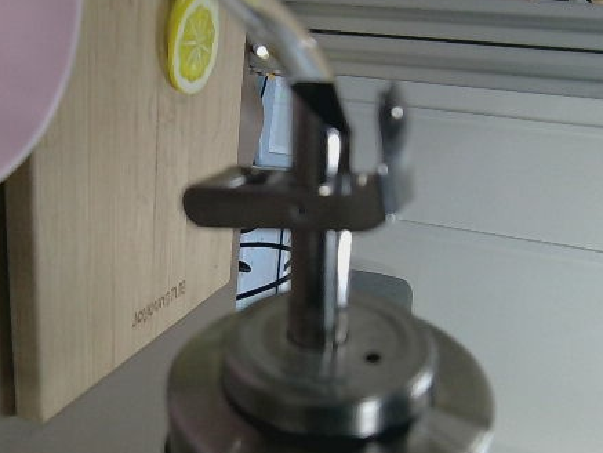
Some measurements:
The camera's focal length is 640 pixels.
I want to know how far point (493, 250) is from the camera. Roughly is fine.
241 centimeters.

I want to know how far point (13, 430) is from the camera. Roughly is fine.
31 centimeters.

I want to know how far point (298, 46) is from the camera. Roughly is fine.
16 centimeters.

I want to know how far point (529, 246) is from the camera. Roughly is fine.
237 centimeters.

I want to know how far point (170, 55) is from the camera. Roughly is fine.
36 centimeters.

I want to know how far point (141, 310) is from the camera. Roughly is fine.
39 centimeters.

